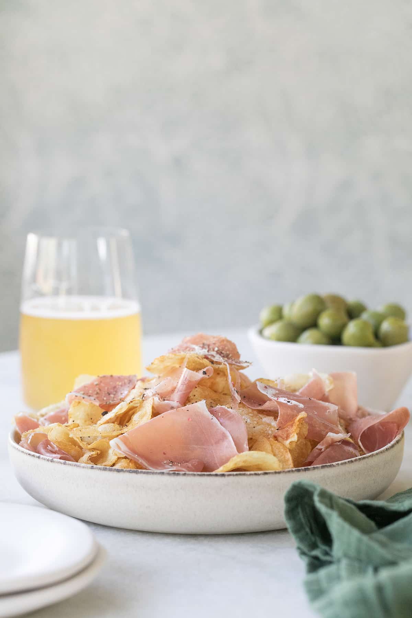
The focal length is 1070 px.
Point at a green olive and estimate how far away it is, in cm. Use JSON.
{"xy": [281, 331], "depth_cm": 84.8}
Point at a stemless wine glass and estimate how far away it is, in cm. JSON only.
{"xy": [76, 311], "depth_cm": 80.3}
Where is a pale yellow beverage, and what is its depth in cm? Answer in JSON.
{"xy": [75, 343], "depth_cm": 80.0}
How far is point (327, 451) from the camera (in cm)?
57.3
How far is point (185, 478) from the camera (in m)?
0.535
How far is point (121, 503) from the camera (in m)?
0.544
